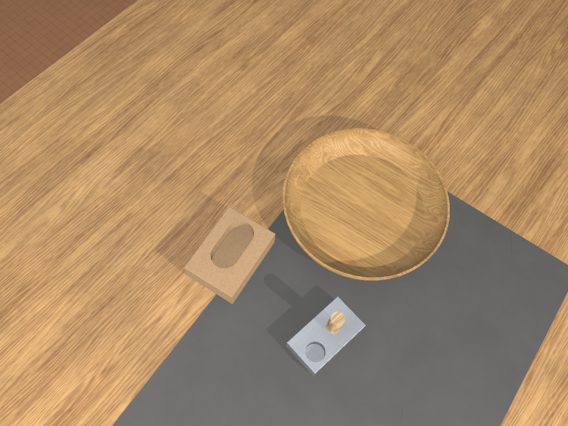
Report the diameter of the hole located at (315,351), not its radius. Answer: 2.3 centimeters.
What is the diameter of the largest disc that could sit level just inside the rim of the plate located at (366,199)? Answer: 20.7 centimeters.
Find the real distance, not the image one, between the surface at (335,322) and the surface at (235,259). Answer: 15.3 centimeters.
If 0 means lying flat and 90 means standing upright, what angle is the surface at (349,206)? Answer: 0 deg.
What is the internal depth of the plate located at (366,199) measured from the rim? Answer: 2.7 centimeters.
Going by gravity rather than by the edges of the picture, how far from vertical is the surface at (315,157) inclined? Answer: 50 deg.
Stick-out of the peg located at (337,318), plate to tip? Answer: 3.7 centimeters.
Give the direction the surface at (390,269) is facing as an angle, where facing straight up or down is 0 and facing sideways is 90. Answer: 37 deg.
